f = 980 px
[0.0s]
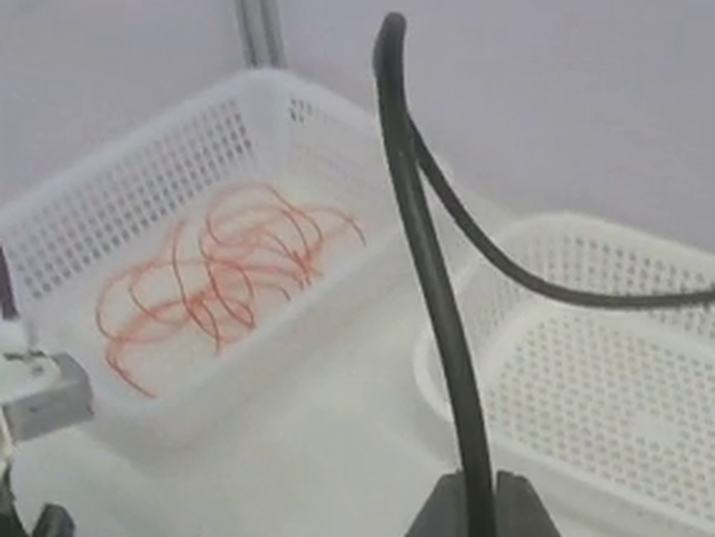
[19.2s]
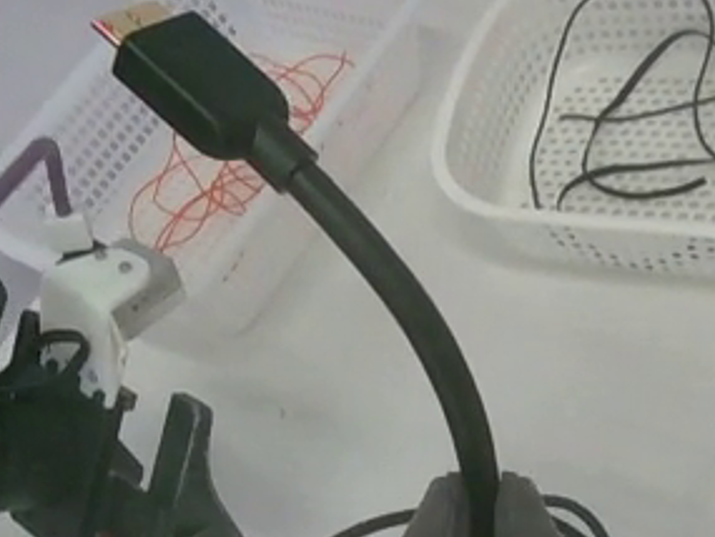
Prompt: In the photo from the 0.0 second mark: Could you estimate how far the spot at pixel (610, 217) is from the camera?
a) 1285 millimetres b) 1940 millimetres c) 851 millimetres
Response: c) 851 millimetres

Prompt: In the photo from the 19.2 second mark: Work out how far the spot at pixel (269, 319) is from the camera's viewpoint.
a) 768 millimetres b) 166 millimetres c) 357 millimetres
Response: a) 768 millimetres

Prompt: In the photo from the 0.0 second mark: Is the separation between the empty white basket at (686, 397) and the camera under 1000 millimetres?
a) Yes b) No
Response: a) Yes

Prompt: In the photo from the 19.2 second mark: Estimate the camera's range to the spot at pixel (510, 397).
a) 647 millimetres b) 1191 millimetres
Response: a) 647 millimetres

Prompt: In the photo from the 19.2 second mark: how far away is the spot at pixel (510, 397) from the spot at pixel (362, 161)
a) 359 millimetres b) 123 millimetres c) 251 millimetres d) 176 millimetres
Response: c) 251 millimetres

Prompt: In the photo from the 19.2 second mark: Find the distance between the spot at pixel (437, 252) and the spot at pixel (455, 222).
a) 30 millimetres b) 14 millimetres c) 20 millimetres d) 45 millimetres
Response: a) 30 millimetres

